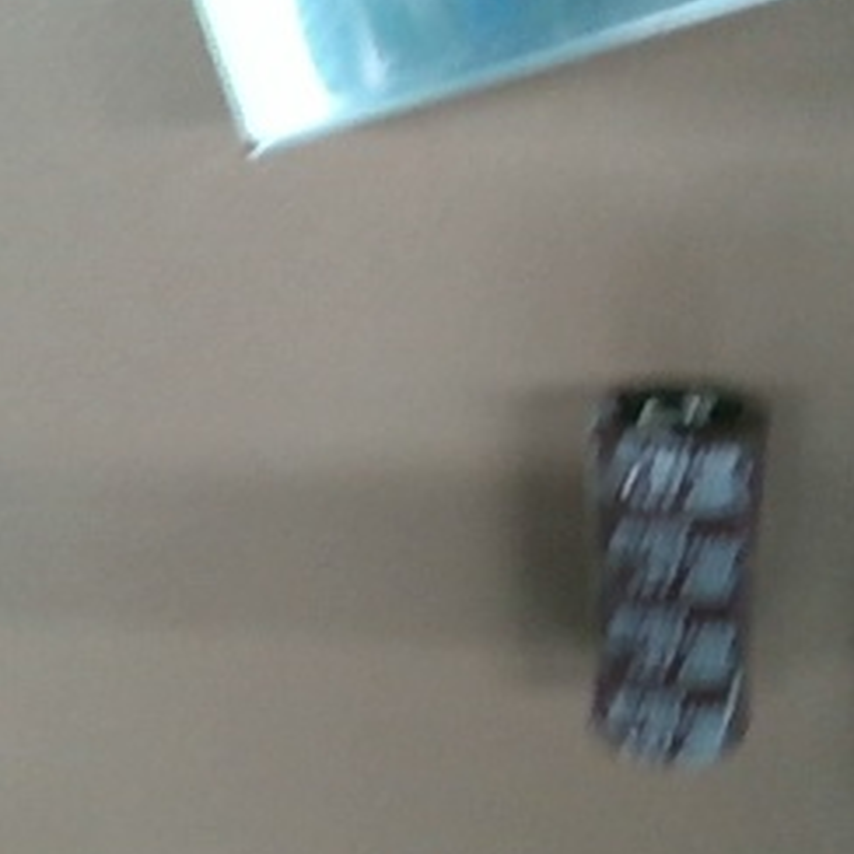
Scanning sideways across the image, starting from which edge, left or right, would the dark cylindrical capacitor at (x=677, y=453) turn up sooner? Right
Would lifting the dark cylindrical capacitor straight up in the picture leave it on the left side of the image? No
